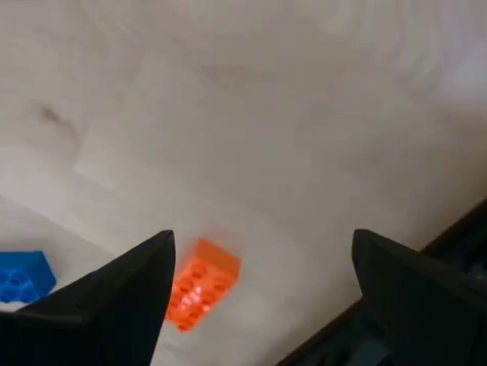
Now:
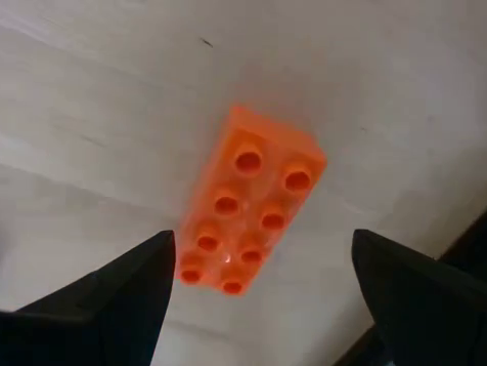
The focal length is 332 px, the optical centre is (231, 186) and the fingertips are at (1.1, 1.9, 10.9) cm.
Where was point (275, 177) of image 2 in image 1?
[208, 284]
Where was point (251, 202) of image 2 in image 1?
[195, 292]
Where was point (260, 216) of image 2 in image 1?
[199, 298]
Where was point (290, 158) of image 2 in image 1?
[215, 278]
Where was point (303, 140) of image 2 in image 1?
[228, 266]
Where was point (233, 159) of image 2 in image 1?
[190, 272]
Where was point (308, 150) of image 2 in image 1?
[226, 271]
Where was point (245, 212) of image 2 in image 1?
[191, 295]
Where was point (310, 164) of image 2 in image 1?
[225, 281]
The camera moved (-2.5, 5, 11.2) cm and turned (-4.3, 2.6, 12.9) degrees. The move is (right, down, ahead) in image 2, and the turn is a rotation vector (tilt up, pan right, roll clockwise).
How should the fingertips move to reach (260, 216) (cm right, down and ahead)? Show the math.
Same point in image 1: (199, 298)
Lens distortion: small
With the camera's turn undone = (199, 298) rotated by (4.3, -2.6, -12.9) degrees = (207, 277)
Disparity in y = 277 - 216 = 61 px
Pixels from centre = 277 - 186 = 91 px
Depth = (focal length · move down - pixels from centre · move ahead) / disparity = (332 · 5 - 91 · 11.2) / 61 = (1660 - 1019.2) / 61 = 640.8 / 61 = 10.5 cm
Right of the camera = (x - centre x) · depth / focal length = (260 - 231) · 10.5 / 332 = 0.9 cm
Down from the camera = (y - centre y) · depth / focal length = (216 - 186) · 10.5 / 332 = 0.9 cm
From the fingertips = (right, down, depth) - fingertips = (0.9, 0.9, 10.5) - (1.1, 1.9, 10.9) = (-0.2, -1.0, -0.4) cm
If I closed now, would that point be between the fingertips? yes
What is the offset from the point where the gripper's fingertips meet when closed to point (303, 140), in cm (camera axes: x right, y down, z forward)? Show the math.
Same point in image 1: (228, 266)
Lens distortion: small
With the camera's turn undone = (228, 266) rotated by (4.3, -2.6, -12.9) degrees = (228, 241)
Disparity in y = 241 - 140 = 101 px
Pixels from centre = 241 - 186 = 55 px
Depth = (focal length · move down - pixels from centre · move ahead) / disparity = (332 · 5 - 55 · 11.2) / 101 = (1660 - 616) / 101 = 1044 / 101 = 10.3 cm
Right of the camera = (x - centre x) · depth / focal length = (303 - 231) · 10.3 / 332 = 2.2 cm
Down from the camera = (y - centre y) · depth / focal length = (140 - 186) · 10.3 / 332 = -1.4 cm
From the fingertips = (right, down, depth) - fingertips = (2.2, -1.4, 10.3) - (1.1, 1.9, 10.9) = (1.1, -3.3, -0.6) cm
If I closed now, would that point be between the fingertips? no
